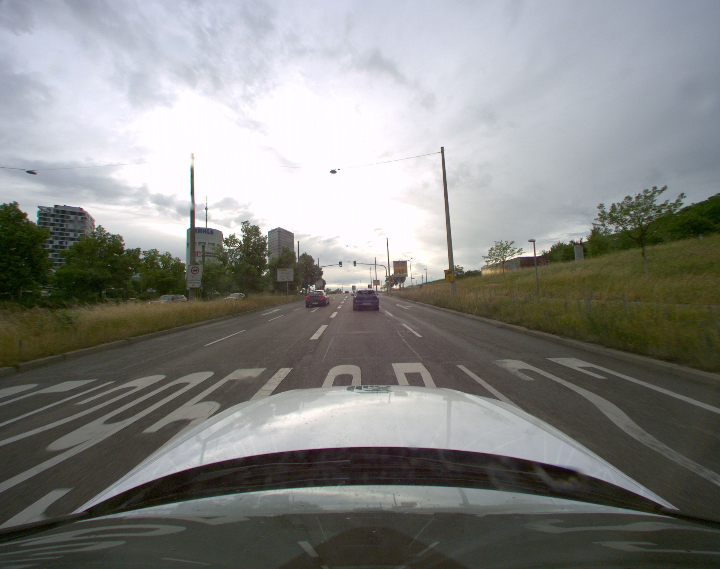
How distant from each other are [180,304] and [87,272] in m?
26.4

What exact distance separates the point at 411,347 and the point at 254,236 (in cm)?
2399

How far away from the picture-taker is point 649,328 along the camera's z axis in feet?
18.8

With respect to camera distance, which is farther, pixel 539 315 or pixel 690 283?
pixel 690 283

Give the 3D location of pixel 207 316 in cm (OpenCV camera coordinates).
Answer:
(-880, 183, 1501)

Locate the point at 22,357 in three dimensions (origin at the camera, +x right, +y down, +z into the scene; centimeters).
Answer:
(-849, 181, 667)

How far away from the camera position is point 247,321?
14.3 m

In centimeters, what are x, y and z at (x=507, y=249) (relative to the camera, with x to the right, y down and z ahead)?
(1442, -329, 2722)

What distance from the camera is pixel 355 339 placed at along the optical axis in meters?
7.97

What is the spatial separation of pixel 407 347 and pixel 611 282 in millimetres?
16114

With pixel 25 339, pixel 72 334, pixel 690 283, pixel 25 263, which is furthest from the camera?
pixel 25 263

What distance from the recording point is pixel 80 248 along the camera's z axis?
3144cm

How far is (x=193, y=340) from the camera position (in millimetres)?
9413

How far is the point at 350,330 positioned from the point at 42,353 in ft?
27.3

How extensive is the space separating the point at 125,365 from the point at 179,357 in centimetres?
105

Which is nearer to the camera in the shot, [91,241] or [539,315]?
[539,315]

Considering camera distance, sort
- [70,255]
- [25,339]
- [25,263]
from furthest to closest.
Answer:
1. [70,255]
2. [25,263]
3. [25,339]

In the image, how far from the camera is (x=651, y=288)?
12.3m

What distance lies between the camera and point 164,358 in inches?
267

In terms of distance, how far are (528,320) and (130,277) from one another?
4595cm

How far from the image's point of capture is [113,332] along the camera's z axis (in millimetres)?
9257

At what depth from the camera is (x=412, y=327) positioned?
10.1 meters

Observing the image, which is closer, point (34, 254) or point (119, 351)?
point (119, 351)
